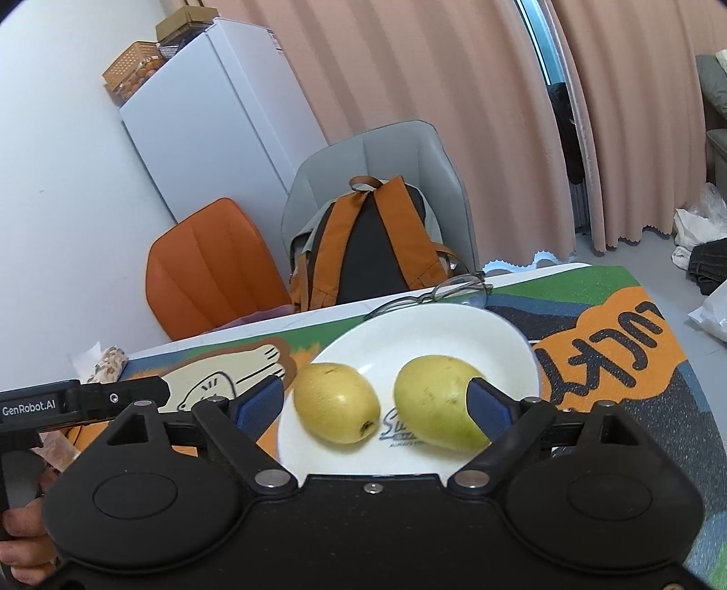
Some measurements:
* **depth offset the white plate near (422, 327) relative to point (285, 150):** -0.64 metres.
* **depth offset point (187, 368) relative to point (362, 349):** 0.17 metres.
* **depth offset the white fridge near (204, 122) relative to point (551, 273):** 0.55 metres.
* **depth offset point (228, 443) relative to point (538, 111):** -1.02 metres.
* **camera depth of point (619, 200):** 1.21 metres.
